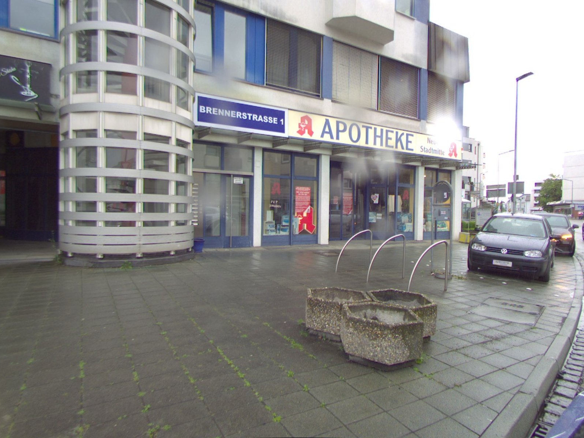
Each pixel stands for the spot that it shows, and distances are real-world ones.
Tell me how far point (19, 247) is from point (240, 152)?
22.5ft

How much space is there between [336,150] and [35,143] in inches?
403

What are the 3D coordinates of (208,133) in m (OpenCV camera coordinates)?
(-2.38, -2.35, 10.36)

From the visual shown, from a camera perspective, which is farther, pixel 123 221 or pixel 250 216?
pixel 250 216

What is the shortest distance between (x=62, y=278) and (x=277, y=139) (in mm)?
7023

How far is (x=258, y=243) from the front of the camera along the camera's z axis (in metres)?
11.5

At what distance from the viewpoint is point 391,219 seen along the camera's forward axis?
49.0ft

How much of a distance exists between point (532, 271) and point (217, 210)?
813 centimetres

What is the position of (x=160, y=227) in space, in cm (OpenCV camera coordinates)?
(-281, 18, 781)

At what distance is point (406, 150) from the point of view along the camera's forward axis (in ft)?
46.7

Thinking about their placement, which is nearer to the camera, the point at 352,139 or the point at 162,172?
the point at 162,172

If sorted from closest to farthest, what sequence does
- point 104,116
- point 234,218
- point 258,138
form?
point 104,116 < point 258,138 < point 234,218

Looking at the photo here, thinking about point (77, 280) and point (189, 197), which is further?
point (189, 197)

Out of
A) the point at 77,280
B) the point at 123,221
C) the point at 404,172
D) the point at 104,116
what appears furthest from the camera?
the point at 404,172

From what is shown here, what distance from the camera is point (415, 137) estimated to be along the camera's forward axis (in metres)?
14.5

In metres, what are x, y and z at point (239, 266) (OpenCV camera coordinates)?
(-1.11, 0.99, 7.82)

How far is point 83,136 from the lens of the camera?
29.3ft

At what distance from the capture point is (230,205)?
12544mm

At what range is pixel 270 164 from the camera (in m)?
14.0

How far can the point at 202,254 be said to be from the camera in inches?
373

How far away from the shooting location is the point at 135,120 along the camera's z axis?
294 inches

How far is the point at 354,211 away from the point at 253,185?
822 centimetres

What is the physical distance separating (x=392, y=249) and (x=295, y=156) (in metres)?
4.68
